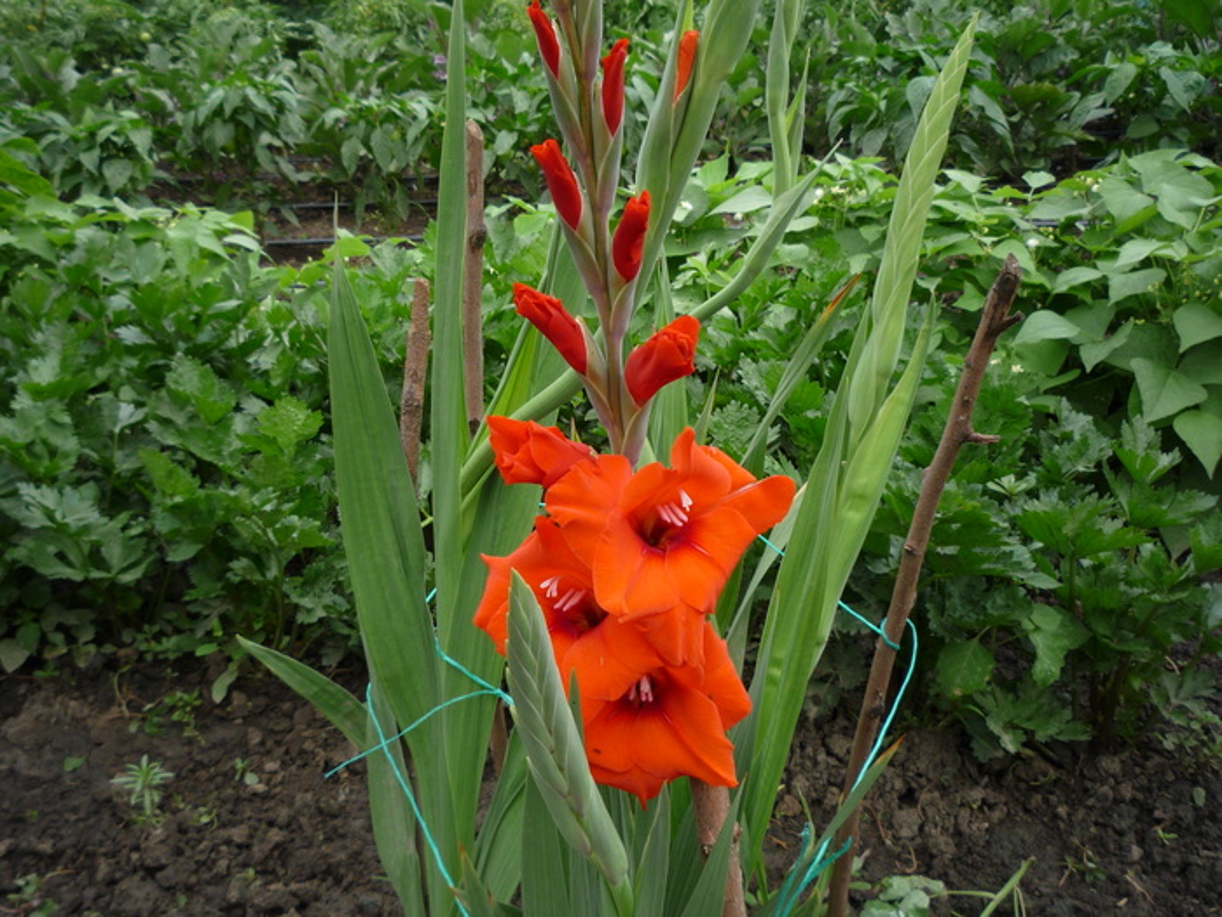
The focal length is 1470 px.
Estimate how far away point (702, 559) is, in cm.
65.4
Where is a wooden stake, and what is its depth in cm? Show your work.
Location: (473, 278)
Edge pixels: (473, 124), (473, 432)
Size in the image = 432 - 124 = 308 px
Physical size ≈ 20.2 cm
Depth = focal length * physical size / size in the image = 1470 * 20.2 / 308 = 96.4 cm
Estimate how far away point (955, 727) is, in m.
1.525
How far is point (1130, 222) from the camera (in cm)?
181.8
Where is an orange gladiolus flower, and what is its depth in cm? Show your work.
Location: (667, 528)
Edge pixels: (573, 549), (791, 498)
Size in the image = sqrt((791 - 573)^2 + (549 - 498)^2) = 224 px
Physical size ≈ 10.0 cm
Depth = focal length * physical size / size in the image = 1470 * 10.0 / 224 = 65.6 cm
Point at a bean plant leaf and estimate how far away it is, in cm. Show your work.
Location: (1165, 390)
Edge pixels: (1133, 372), (1196, 404)
Size in the image = sqrt((1196 - 1133)^2 + (404 - 372)^2) = 71 px
Physical size ≈ 8.0 cm
Depth = focal length * physical size / size in the image = 1470 * 8.0 / 71 = 165.6 cm
